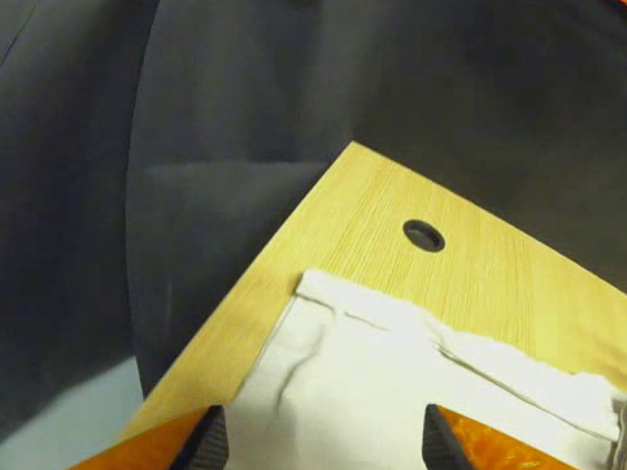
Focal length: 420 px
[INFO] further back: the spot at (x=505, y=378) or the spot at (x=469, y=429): The spot at (x=505, y=378)
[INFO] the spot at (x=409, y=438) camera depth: 0.22 meters
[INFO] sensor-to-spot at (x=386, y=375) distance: 0.25 meters
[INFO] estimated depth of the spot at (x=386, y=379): 0.25 meters
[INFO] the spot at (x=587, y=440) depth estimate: 0.24 meters
